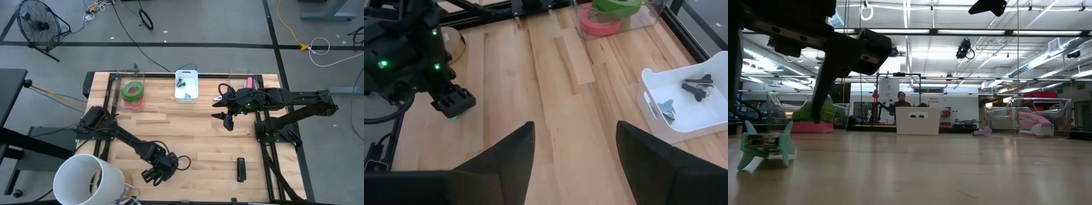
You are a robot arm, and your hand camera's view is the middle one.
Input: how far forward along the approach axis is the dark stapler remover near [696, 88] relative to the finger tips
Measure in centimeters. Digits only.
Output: 30.0
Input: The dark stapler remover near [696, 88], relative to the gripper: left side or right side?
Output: right
